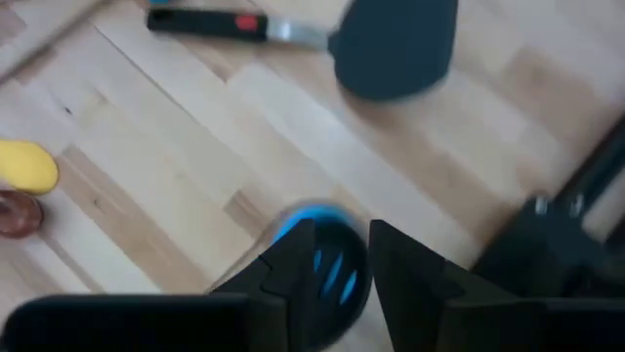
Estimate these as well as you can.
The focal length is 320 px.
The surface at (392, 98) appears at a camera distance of 25.0 cm.
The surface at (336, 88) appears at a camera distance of 29.7 cm.
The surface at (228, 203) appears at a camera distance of 28.9 cm.
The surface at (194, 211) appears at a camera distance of 28.9 cm.
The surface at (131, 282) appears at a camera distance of 28.5 cm.
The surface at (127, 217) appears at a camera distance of 29.1 cm.
